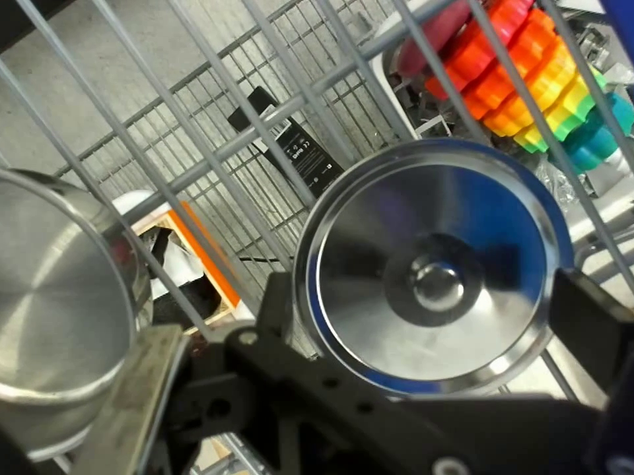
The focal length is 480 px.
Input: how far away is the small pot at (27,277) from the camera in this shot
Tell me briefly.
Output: I'd say 18.0 centimetres.
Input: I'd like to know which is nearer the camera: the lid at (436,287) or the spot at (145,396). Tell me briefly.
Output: That would be the spot at (145,396).
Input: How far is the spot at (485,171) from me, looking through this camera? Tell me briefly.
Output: Maybe 16.7 centimetres.
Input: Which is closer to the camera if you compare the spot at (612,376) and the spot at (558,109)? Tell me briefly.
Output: That would be the spot at (612,376).
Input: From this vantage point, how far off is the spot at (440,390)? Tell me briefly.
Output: I'd estimate 18.0 centimetres.
